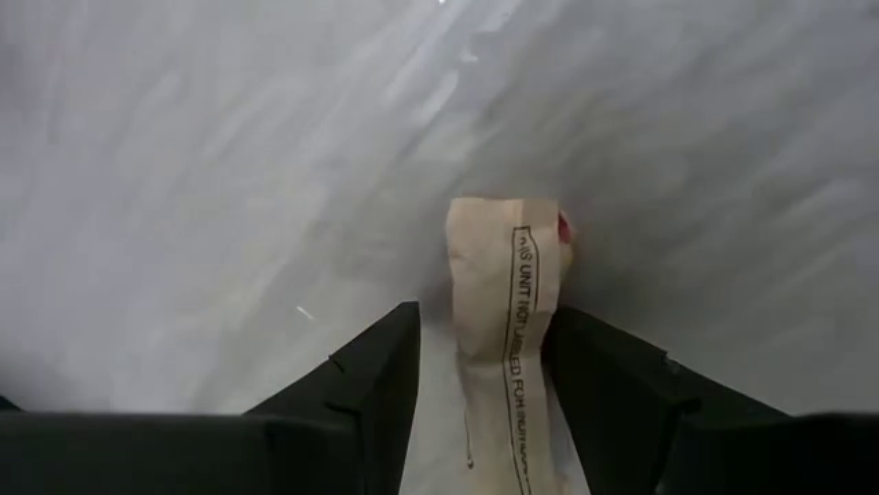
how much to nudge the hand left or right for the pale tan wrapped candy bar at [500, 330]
0.2 cm right
